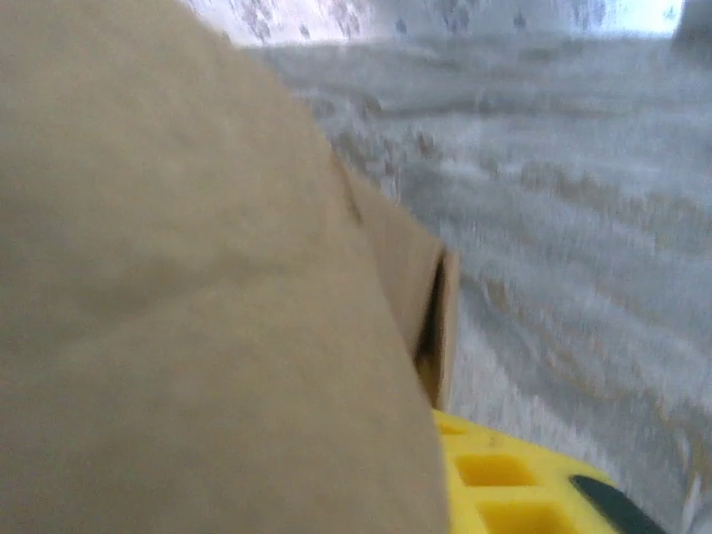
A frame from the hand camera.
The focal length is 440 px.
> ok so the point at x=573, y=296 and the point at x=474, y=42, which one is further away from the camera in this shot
point at x=474, y=42
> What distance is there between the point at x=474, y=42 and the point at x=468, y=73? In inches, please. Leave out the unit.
2.4
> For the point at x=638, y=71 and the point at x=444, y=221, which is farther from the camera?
point at x=638, y=71
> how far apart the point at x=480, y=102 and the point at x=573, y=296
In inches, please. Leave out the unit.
7.8
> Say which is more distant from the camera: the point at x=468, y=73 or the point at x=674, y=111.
point at x=468, y=73
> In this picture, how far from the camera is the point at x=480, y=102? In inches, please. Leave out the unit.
13.7
